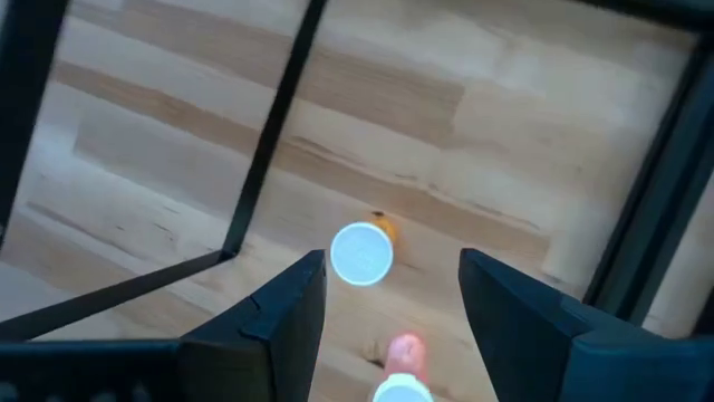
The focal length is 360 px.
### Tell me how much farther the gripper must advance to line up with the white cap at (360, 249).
1.6 in

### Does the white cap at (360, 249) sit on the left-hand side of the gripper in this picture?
yes

